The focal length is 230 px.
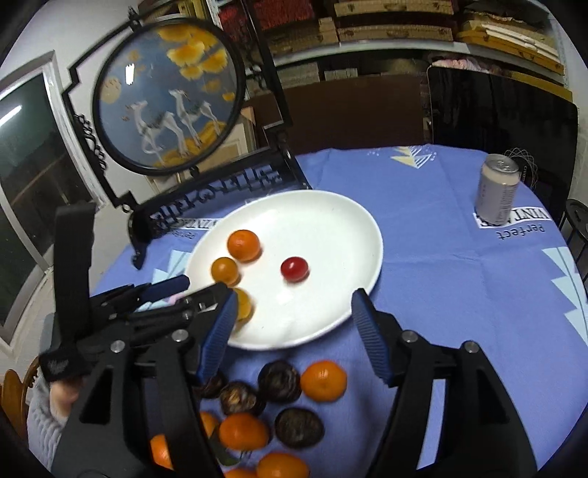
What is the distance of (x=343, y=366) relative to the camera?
0.587 feet

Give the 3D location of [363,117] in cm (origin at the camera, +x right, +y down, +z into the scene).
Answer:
(31.5, -52.4, 89.5)

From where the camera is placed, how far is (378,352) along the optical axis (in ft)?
0.25

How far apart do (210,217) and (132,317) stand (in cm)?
34.7

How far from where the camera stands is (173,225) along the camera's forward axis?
1.504 ft

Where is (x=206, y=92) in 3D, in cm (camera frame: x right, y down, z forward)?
(-14.8, -23.8, 30.7)

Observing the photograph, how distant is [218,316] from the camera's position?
3.51 inches

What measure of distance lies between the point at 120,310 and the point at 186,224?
12.99 inches

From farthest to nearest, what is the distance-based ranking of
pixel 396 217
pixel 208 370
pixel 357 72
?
pixel 357 72 > pixel 396 217 > pixel 208 370

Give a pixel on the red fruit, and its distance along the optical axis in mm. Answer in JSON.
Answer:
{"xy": [294, 267], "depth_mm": 247}

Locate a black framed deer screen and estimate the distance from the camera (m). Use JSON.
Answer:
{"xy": [165, 107], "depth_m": 0.301}

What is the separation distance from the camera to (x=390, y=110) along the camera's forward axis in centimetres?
82.8

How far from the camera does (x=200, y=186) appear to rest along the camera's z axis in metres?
0.40

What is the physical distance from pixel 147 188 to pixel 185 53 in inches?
47.98

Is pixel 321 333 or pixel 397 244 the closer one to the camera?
pixel 321 333

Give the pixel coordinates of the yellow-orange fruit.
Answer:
(243,304)

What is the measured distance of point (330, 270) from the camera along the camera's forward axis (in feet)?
0.86

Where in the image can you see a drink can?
[498, 191]

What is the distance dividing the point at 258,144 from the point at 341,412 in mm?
1175

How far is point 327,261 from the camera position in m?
0.28

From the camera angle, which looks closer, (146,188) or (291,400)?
(291,400)
